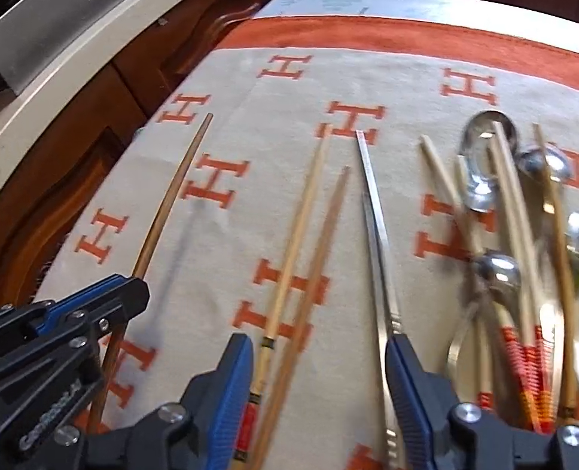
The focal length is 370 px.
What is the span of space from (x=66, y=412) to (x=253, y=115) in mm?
270

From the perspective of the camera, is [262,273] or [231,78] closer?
[262,273]

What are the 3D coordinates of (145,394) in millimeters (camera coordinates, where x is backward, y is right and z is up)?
(-194, -89, -95)

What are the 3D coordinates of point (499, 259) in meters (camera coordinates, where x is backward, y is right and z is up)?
(-0.162, 0.105, -0.012)

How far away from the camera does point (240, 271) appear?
22.2cm

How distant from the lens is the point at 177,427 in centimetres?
7.0

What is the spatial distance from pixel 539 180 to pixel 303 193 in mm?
153

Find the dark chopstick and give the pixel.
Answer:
(174,195)

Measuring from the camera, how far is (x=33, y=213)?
33.7 centimetres

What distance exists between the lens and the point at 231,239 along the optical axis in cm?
23.8

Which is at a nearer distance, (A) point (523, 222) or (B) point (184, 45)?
(A) point (523, 222)

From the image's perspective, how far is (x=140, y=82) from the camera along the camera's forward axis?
1.372 feet

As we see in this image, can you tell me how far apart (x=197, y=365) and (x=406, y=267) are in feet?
0.429

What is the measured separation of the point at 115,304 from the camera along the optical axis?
0.508ft

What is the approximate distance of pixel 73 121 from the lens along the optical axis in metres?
0.350

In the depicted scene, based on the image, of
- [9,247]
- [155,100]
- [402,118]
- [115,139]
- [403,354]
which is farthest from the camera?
[155,100]

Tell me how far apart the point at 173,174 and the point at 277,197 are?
0.329ft

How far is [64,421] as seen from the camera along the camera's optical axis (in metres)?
0.082
